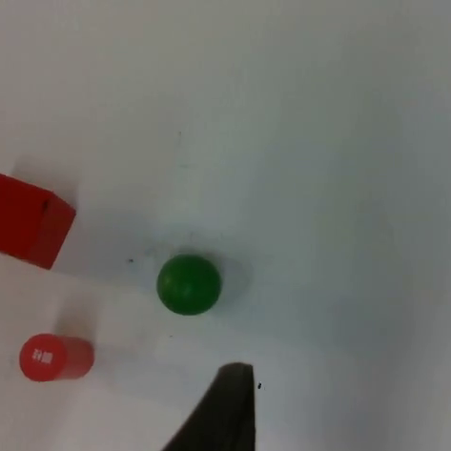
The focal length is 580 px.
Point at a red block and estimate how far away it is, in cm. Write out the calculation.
Position in the image: (23, 221)
Edge pixels: (7, 254), (32, 185)
Size in pixels = √((32 - 7)² + (254 - 185)²) = 73 px
Actual size ≈ 4.9 cm
Depth = focal length × actual size / size in pixels = 580 × 4.9 / 73 = 38.9 cm
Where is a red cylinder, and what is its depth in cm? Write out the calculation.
Position in the image: (50, 357)
Edge pixels: (56, 336), (56, 379)
Size in pixels = 379 - 336 = 43 px
Actual size ≈ 2.6 cm
Depth = focal length × actual size / size in pixels = 580 × 2.6 / 43 = 35.1 cm
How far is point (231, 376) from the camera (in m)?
0.11
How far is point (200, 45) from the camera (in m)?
0.48
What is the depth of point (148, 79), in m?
0.47
